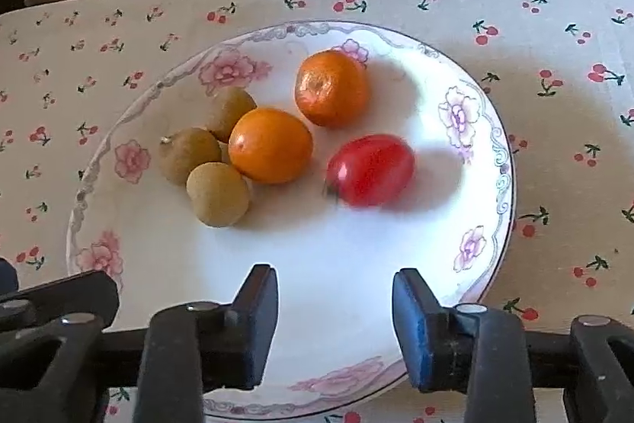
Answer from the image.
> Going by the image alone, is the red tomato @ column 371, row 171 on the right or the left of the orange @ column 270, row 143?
right
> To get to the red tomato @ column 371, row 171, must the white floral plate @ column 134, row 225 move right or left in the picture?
right
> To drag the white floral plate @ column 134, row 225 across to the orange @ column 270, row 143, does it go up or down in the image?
up
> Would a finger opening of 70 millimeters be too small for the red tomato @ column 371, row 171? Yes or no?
no
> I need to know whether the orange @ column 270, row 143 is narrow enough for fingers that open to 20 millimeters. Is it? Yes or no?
no
